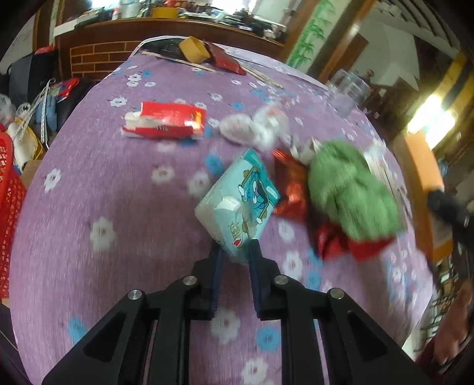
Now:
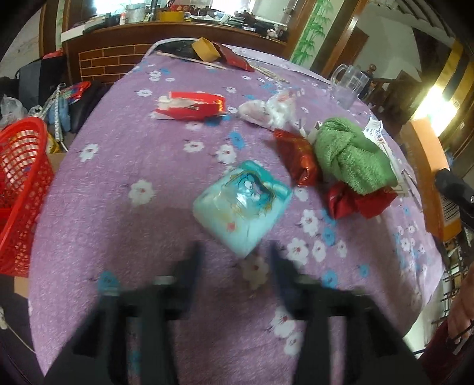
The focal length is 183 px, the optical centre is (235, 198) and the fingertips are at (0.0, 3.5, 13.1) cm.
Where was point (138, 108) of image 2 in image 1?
[109, 122]
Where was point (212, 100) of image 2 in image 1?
[190, 113]
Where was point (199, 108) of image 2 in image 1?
[169, 130]
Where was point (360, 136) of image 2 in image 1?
[364, 168]
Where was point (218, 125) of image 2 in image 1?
[194, 145]
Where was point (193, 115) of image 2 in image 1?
[165, 133]
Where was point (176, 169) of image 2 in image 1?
[140, 205]
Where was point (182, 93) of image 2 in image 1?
[156, 104]
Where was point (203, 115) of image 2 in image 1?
[176, 134]
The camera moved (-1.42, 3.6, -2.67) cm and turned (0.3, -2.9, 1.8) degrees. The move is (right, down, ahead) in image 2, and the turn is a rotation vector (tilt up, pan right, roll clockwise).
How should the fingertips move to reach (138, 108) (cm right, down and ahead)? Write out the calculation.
Same point in image 1: (109, 122)
Lens distortion: too large to triangulate
Estimated depth ≈ 19.8 cm
Right of the camera ≈ -13.0 cm
Down from the camera ≈ -12.0 cm
Offset = (right, down, depth) - fingertips = (-13.0, -12.0, 19.8) - (0.0, 3.5, 13.1) = (-13.0, -15.5, 6.7) cm
Is that point where the fingertips would close? no
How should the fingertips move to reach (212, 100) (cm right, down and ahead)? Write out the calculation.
Same point in image 1: (190, 113)
Lens distortion: too large to triangulate
Estimated depth ≈ 19.2 cm
Right of the camera ≈ -2.7 cm
Down from the camera ≈ -11.5 cm
Offset = (right, down, depth) - fingertips = (-2.7, -11.5, 19.2) - (0.0, 3.5, 13.1) = (-2.7, -15.0, 6.1) cm
Is that point where the fingertips would close? no
